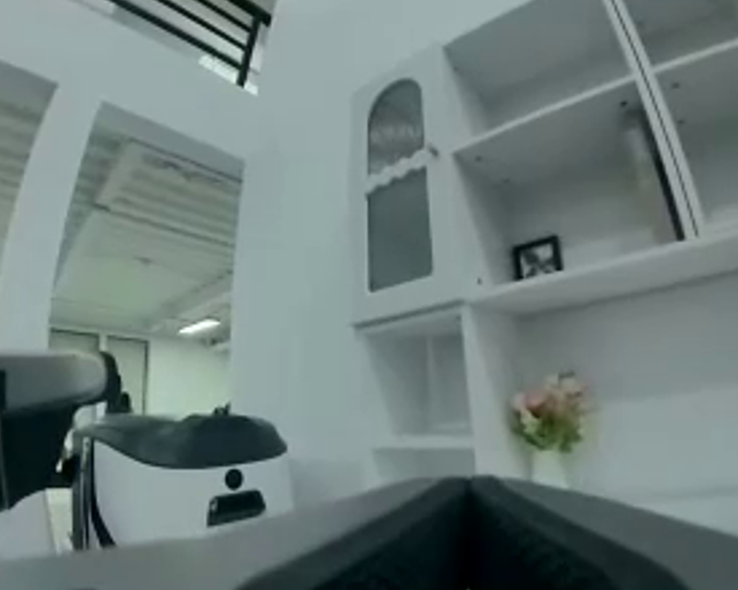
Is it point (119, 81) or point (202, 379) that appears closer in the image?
point (119, 81)

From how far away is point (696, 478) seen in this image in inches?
22.01

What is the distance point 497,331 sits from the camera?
775mm

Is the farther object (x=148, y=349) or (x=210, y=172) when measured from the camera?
(x=148, y=349)

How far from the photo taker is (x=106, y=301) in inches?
208.87

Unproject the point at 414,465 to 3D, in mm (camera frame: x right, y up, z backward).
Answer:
(97, -404, -920)

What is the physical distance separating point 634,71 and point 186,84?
6.979ft

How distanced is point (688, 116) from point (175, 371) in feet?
23.72

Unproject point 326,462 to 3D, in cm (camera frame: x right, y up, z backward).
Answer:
(-15.2, -54.5, -129.9)

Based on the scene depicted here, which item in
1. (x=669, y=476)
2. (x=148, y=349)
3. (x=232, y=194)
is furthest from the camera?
(x=148, y=349)

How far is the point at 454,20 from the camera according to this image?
4.004 ft

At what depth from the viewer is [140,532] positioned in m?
0.88

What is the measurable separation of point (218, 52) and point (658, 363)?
2851 mm

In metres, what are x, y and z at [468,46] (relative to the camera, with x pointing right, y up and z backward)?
(0.221, 0.611, -0.873)

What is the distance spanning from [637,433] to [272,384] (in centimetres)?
129.2

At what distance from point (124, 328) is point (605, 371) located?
7062 millimetres

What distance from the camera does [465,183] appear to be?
820 mm

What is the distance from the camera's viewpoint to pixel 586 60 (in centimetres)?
84.6

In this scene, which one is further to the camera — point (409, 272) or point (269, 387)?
point (269, 387)

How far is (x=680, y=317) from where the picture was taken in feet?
2.07

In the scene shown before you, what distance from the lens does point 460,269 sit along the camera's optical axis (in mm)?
734

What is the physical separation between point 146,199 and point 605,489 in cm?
311.8

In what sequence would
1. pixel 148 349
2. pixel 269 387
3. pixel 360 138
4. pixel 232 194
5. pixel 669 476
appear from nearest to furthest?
pixel 669 476
pixel 360 138
pixel 269 387
pixel 232 194
pixel 148 349
